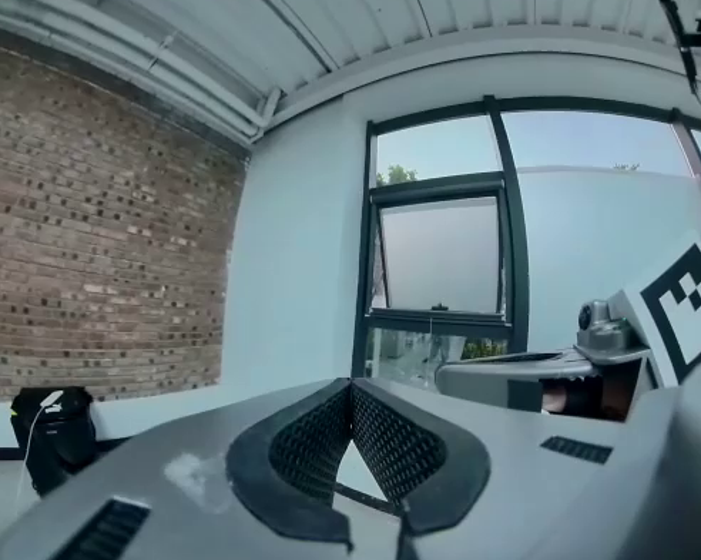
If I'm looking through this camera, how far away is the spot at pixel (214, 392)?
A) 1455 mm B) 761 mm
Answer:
A
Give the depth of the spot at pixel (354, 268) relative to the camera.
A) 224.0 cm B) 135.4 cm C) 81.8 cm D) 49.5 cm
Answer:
B
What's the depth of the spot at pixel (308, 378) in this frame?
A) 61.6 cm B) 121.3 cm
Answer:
B
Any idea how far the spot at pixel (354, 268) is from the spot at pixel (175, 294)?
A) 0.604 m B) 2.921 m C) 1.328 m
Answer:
C
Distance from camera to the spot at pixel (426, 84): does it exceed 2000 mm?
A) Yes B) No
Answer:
B
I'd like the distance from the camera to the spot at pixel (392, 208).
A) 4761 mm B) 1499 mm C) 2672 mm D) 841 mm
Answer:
B
